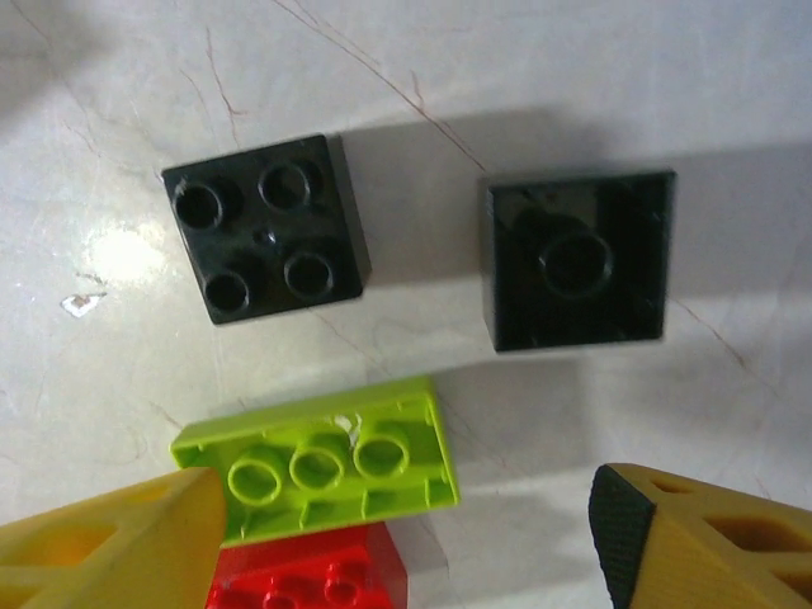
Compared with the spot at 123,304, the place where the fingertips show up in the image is lower.
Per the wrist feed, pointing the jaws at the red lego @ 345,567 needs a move down.
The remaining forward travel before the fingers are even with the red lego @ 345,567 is 1 cm.
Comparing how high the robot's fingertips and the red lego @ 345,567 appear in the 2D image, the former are higher.
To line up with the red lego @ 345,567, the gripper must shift left.
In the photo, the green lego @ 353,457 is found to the left of the gripper.
